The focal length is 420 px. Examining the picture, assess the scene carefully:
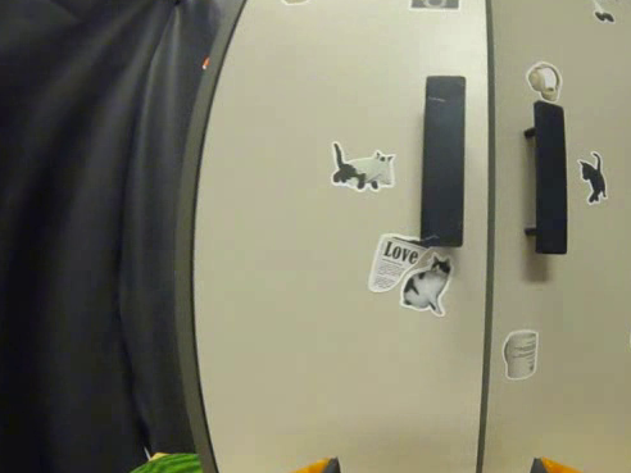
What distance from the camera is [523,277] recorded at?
1.025 ft

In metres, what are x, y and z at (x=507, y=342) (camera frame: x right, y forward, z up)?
(0.158, 0.305, -0.101)

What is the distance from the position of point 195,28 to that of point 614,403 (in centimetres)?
134.9

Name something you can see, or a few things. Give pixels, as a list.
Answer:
- tall off-white shoe cabinet [434, 242]

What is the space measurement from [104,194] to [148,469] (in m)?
0.68

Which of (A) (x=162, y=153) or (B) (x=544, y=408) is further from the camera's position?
(A) (x=162, y=153)

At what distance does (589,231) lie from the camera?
32.6 cm

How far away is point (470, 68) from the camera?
11.71 inches

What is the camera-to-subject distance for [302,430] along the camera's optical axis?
294 millimetres

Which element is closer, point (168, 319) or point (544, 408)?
point (544, 408)

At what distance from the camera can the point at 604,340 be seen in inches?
12.62

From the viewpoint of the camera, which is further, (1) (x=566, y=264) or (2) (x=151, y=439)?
(2) (x=151, y=439)

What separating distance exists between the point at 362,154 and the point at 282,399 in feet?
0.73

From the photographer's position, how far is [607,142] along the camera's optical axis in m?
0.34

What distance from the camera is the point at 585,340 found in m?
0.32

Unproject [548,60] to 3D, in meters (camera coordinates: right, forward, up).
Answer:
(0.216, 0.335, 0.215)

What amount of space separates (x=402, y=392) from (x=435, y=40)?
33.0cm

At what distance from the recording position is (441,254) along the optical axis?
11.22 inches
